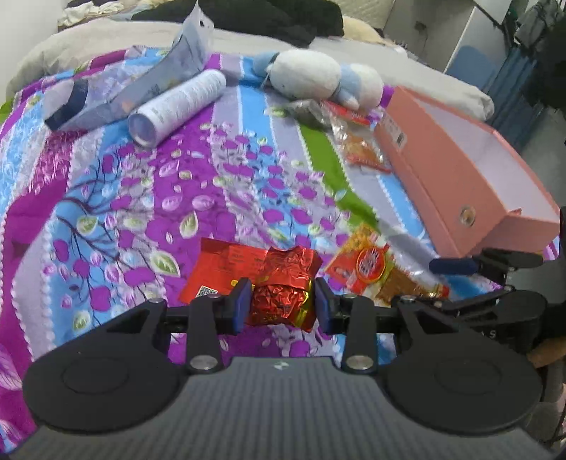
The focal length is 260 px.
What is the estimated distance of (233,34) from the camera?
56.3 centimetres

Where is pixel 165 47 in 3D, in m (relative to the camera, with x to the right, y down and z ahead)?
(-0.252, -0.375, 0.435)

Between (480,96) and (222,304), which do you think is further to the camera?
(480,96)

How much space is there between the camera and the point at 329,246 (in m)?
0.27

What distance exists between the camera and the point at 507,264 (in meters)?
0.18

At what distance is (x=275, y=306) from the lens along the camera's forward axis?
0.14 metres

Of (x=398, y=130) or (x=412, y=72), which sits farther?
(x=412, y=72)

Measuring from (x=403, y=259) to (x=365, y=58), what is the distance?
0.71 meters

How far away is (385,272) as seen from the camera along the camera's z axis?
26.8 centimetres

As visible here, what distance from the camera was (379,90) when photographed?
45.4cm

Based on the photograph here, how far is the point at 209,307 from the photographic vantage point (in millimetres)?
92

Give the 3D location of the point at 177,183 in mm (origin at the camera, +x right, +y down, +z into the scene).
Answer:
(-114, -42, 269)

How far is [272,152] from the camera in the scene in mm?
369

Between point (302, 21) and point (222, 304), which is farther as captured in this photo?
point (302, 21)

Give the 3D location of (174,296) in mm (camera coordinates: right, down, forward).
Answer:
(-91, 62, 203)

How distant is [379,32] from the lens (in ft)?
3.80

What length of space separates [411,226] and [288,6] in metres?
0.83

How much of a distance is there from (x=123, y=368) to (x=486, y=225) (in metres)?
0.33

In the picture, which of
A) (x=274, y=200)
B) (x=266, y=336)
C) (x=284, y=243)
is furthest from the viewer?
(x=274, y=200)

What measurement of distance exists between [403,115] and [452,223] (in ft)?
0.67

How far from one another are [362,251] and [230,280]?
16.7cm

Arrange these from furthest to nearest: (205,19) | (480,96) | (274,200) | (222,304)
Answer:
1. (480,96)
2. (205,19)
3. (274,200)
4. (222,304)

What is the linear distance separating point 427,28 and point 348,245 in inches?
95.55
